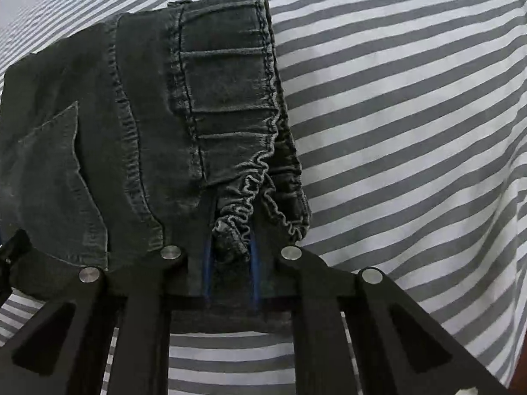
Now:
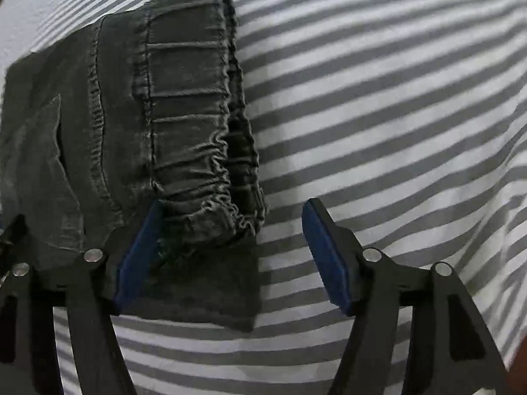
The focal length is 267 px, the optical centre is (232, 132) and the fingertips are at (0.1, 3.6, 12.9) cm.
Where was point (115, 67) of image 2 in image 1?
[142, 75]
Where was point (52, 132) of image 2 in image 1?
[69, 142]
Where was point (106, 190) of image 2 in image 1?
[146, 206]
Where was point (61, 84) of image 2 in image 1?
[75, 90]
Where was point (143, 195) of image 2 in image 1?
[194, 210]
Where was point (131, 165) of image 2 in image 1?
[175, 180]
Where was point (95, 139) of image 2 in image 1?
[130, 153]
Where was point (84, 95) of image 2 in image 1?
[109, 105]
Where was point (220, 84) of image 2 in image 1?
[269, 99]
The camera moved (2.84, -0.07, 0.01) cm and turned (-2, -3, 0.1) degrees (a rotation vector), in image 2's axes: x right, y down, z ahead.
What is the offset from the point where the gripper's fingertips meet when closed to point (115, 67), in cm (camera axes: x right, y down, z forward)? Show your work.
Same point in image 1: (142, 75)
Lens distortion: too large to triangulate
Depth ≈ 14.2 cm
Right of the camera ≈ -6.8 cm
Down from the camera ≈ -3.8 cm
Offset = (right, down, depth) - fingertips = (-6.8, -3.8, 14.2) - (0.1, 3.6, 12.9) = (-6.9, -7.4, 1.3) cm
Would closing now pinch that exact spot? no
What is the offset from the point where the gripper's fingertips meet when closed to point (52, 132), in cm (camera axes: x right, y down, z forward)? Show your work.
Same point in image 1: (69, 142)
Lens distortion: too large to triangulate
Depth ≈ 16.6 cm
Right of the camera ≈ -13.4 cm
Down from the camera ≈ 0.0 cm
Offset = (right, down, depth) - fingertips = (-13.4, 0.0, 16.6) - (0.1, 3.6, 12.9) = (-13.5, -3.6, 3.7) cm
Would closing now pinch that exact spot? no
